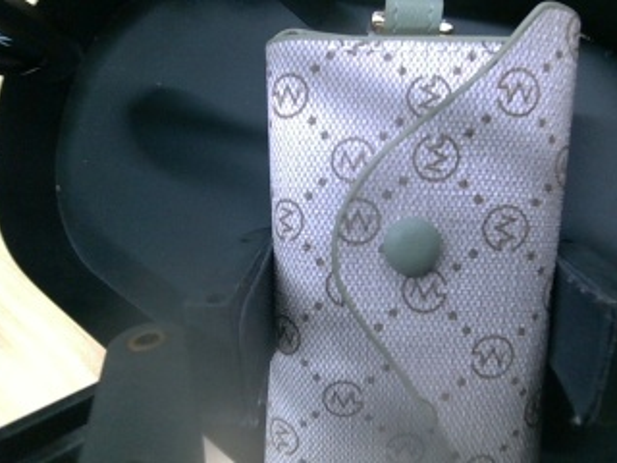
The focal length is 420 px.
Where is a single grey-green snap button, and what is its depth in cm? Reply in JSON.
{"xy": [411, 244], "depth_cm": 7.5}
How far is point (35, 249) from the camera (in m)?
0.193
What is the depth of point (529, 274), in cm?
7.7
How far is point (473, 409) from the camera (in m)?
0.081
